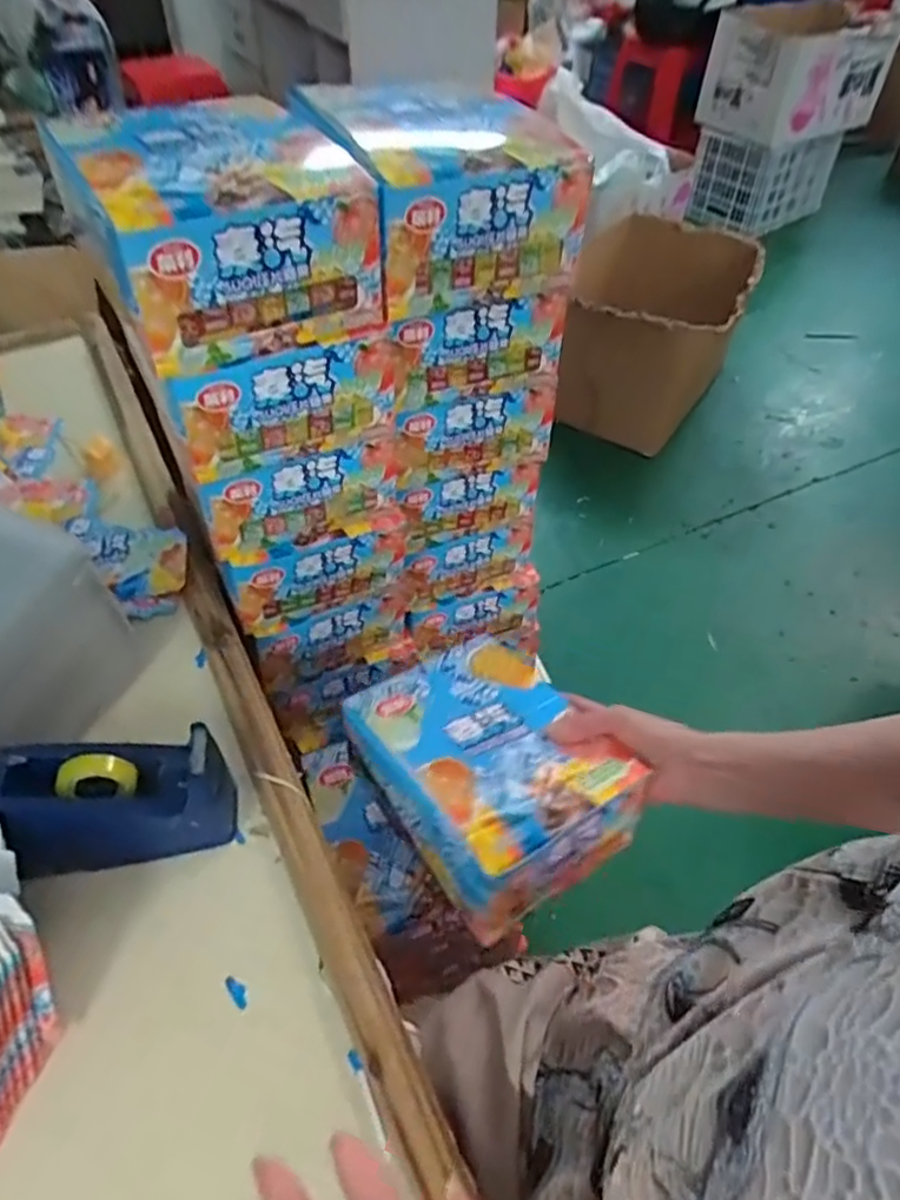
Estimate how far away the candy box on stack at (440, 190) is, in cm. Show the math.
Edge pixels: (292, 93), (568, 280)
Real size ~ 24.0 cm
Apparent size = sqrt((568 - 292)**2 + (280 - 93)**2) = 333 px
Focal length ~ 720 px
Depth = focal length * real size / apparent size = 720 * 24.0 / 333 = 51.9 cm
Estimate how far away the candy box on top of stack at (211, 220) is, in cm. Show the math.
Edge pixels: (62, 205), (379, 205)
Real size ~ 20.7 cm
Apparent size = 379 - 62 = 317 px
Depth = focal length * real size / apparent size = 720 * 20.7 / 317 = 47.0 cm
